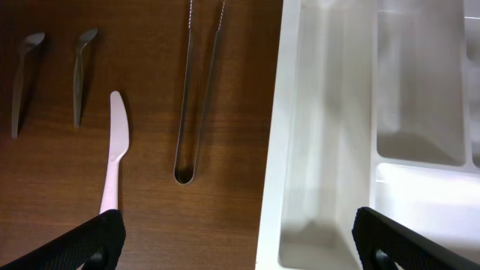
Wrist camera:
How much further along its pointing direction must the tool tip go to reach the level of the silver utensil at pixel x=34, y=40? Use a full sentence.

The silver utensil at pixel x=34, y=40 lies ahead of the gripper tips, along the gripper axis, by 25.0 cm.

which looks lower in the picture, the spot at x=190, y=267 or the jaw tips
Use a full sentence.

In the picture, the spot at x=190, y=267 appears lower than the jaw tips.

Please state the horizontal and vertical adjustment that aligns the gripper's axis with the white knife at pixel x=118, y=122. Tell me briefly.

Move the gripper 13.9 cm left and 3.6 cm down.

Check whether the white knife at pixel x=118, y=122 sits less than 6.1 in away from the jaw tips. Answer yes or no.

no

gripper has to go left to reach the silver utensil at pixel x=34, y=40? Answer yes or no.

yes

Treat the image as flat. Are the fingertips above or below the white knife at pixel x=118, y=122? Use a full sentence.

The fingertips appear below the white knife at pixel x=118, y=122 in the image.

